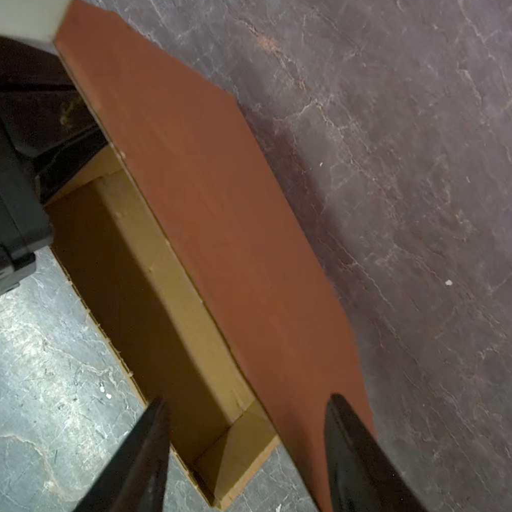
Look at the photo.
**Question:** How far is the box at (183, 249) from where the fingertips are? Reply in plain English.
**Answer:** The box at (183, 249) is located 46 millimeters from the end effector's fingertips.

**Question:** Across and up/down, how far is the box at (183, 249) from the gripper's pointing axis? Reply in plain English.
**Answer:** The sideways and vertical offset from the gripper's axis to the box at (183, 249) is 15 millimeters left and 39 millimeters up.

